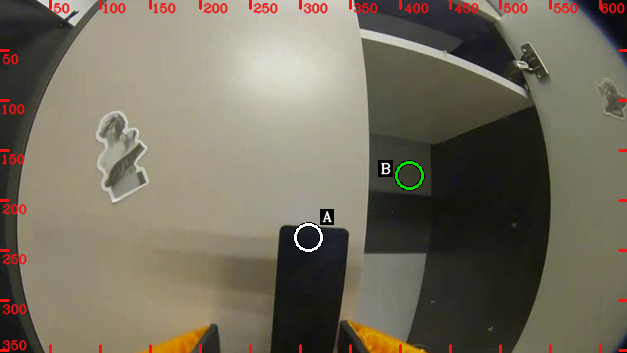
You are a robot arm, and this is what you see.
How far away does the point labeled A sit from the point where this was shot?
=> 10.1 centimeters
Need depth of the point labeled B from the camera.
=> 47.7 centimeters
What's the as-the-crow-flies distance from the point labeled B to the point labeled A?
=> 42.0 centimeters
